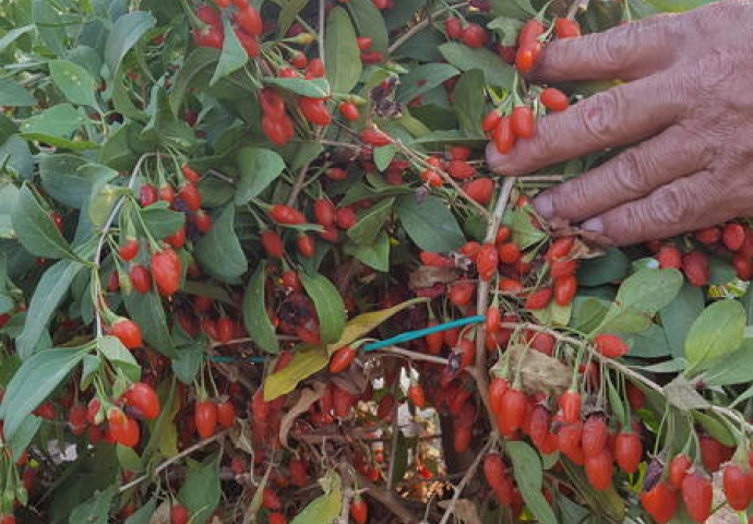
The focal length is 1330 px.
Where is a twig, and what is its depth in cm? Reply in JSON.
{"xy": [485, 295], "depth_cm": 55.2}
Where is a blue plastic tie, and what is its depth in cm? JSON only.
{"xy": [377, 343], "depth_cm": 57.4}
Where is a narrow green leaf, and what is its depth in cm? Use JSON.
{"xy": [46, 304], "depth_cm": 49.9}
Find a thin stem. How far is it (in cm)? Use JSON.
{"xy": [174, 460], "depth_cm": 60.2}
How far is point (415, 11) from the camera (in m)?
0.599
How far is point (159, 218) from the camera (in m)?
0.489
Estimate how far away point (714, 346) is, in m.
0.484
